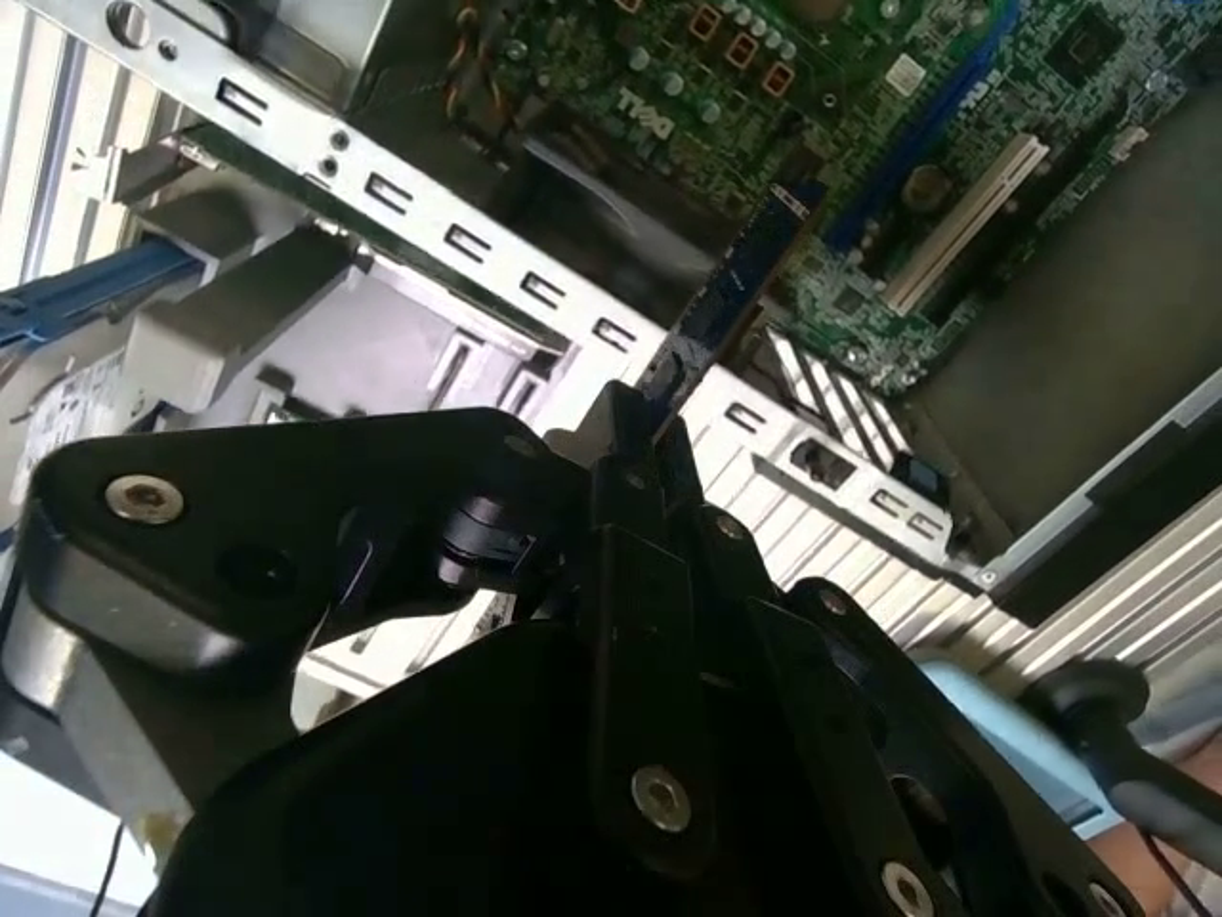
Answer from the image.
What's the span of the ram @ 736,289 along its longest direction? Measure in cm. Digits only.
5.0
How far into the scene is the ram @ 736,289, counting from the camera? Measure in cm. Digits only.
13.9
